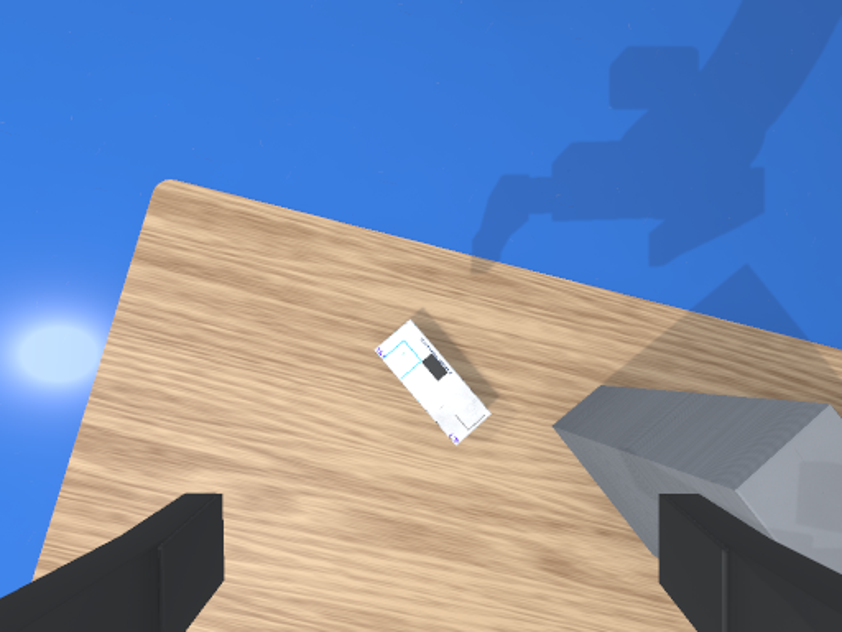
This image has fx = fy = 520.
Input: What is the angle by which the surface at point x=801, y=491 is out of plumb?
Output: 90°
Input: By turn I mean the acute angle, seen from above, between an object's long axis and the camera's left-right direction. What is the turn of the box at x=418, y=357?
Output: 49°
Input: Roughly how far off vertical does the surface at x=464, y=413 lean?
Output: 90°
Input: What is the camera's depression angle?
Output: 83°
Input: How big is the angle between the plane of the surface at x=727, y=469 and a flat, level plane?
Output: 90°
